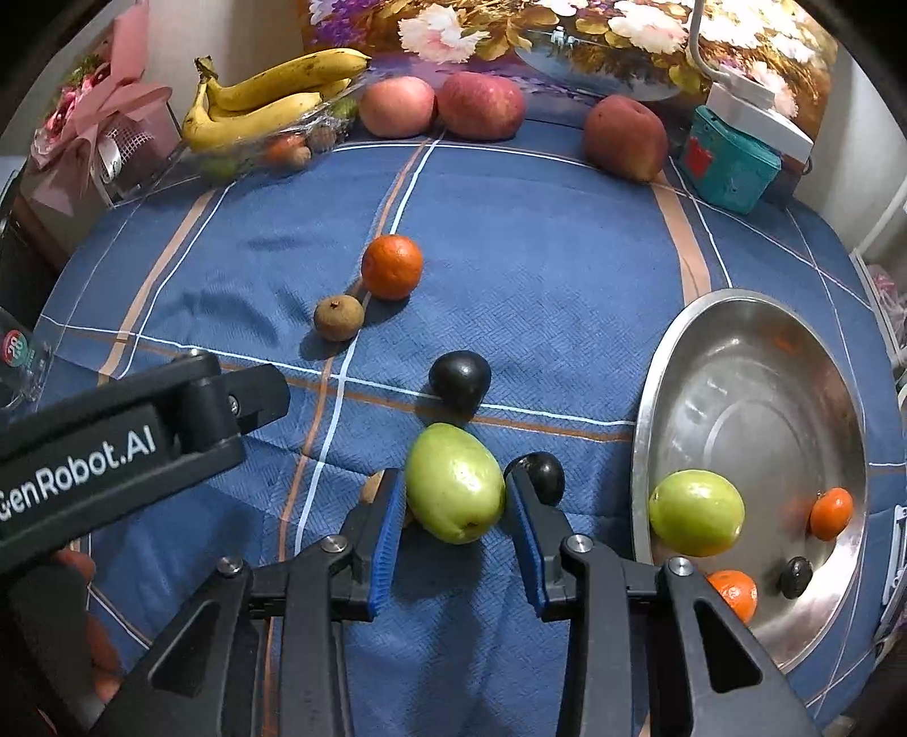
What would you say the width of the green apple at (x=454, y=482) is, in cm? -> 4.2cm
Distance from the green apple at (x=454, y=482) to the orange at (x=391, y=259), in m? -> 0.112m
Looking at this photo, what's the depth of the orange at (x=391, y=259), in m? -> 0.165m
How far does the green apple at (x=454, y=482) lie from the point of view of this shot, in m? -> 0.117m
